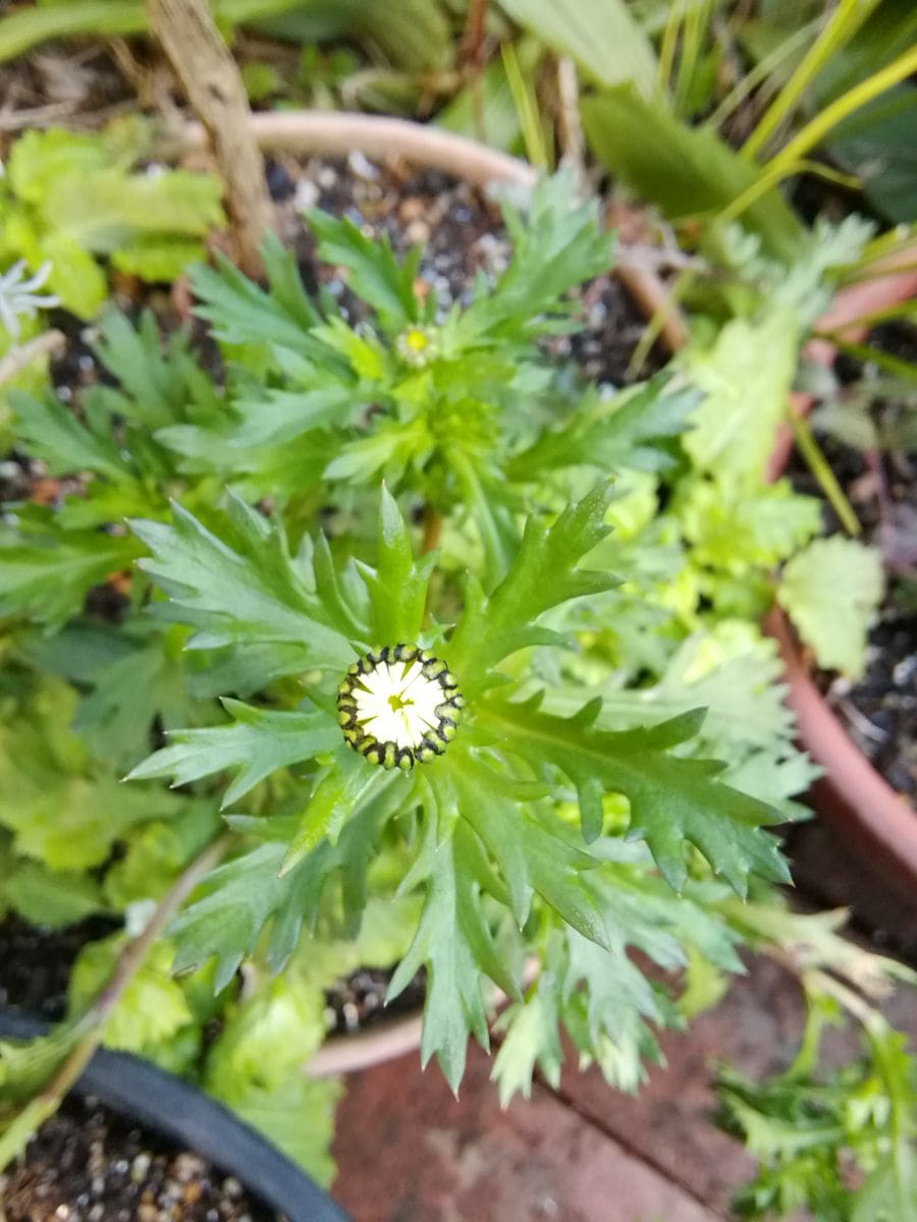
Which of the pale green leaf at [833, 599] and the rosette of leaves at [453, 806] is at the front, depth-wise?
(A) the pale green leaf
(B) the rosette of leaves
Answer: (B) the rosette of leaves
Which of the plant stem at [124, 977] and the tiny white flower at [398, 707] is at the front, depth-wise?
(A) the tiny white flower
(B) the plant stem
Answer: (A) the tiny white flower
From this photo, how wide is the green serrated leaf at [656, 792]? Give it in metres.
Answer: 0.019 metres
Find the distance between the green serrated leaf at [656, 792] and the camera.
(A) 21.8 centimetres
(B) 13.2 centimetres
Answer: (A) 21.8 centimetres
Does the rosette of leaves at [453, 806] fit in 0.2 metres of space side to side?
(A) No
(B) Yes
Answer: (B) Yes
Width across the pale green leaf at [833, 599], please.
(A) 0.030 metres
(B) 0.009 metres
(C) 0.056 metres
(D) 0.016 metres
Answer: (A) 0.030 metres
